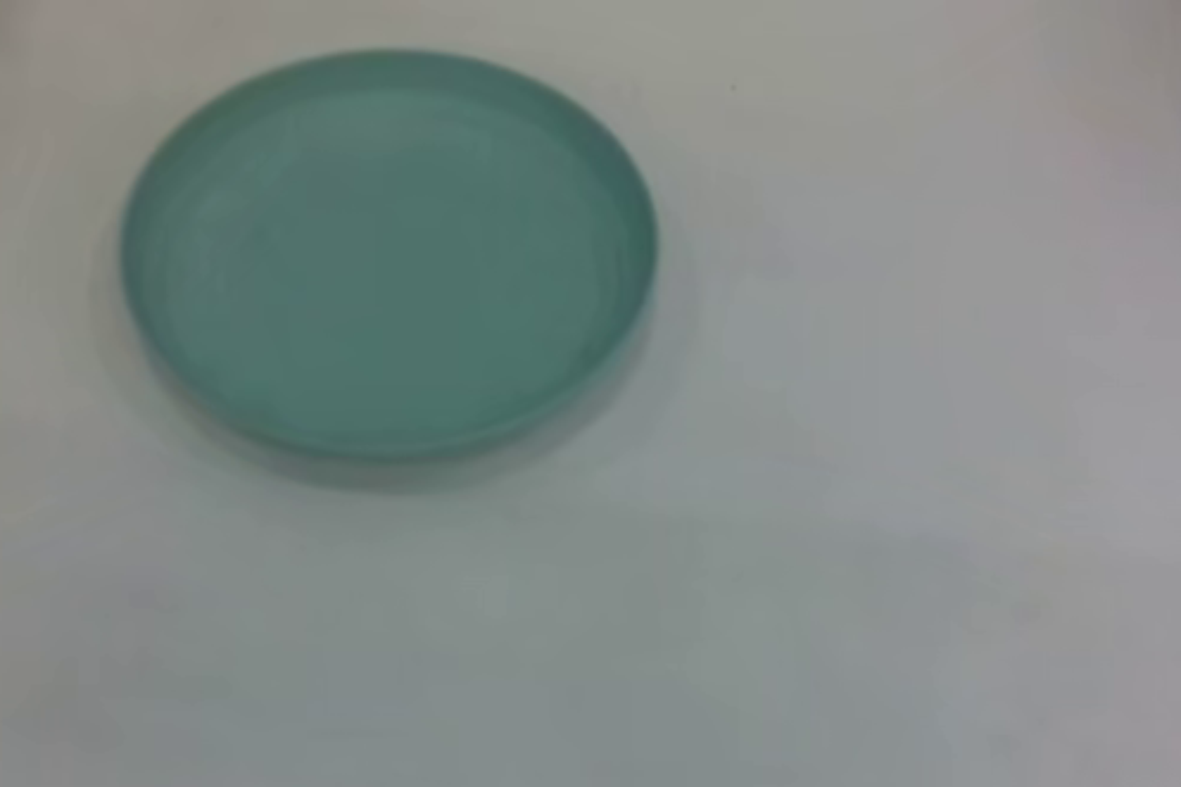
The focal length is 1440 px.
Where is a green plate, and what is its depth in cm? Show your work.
Location: (388, 255)
Opposite edges: (124, 255), (654, 255)
Size in the image = 654 - 124 = 530 px
Actual size ≈ 19.8 cm
Distance from the camera = focal length * actual size / size in the image = 1440 * 19.8 / 530 = 53.8 cm
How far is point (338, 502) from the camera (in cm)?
50.7
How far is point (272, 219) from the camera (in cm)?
56.2
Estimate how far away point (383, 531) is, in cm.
50.1
